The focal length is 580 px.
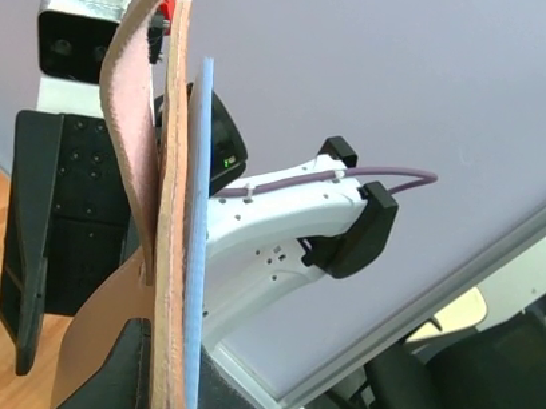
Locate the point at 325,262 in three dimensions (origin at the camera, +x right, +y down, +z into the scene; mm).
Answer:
(50, 58, 588)

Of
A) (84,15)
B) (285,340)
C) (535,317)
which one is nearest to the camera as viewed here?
(84,15)

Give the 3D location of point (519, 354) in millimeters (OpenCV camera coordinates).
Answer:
(1045, 654, 2646)

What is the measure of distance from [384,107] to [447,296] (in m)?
0.29

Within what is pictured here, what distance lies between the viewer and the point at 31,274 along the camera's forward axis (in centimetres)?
22.4

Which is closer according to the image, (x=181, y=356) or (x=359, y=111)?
(x=181, y=356)

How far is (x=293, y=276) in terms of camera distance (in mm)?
599

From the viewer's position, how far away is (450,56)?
81.1cm

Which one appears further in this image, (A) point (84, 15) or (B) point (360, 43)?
(B) point (360, 43)

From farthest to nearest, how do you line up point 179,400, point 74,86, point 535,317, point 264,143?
point 535,317
point 264,143
point 74,86
point 179,400

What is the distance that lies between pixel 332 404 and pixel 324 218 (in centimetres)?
242.4

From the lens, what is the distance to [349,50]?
829mm

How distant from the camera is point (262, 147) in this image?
34.88 inches

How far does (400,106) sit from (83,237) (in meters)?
0.64

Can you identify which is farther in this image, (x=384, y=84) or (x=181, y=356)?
(x=384, y=84)

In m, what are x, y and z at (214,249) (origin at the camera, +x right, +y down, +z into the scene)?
(-0.046, 0.035, 0.451)

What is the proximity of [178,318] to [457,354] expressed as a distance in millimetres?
2916

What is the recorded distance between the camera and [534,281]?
12.679 ft

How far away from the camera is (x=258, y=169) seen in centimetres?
89.7

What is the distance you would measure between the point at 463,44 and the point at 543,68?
0.10m

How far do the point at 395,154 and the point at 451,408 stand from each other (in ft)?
6.73

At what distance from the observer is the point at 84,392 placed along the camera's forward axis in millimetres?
88

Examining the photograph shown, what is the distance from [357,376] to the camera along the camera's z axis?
286.3 cm
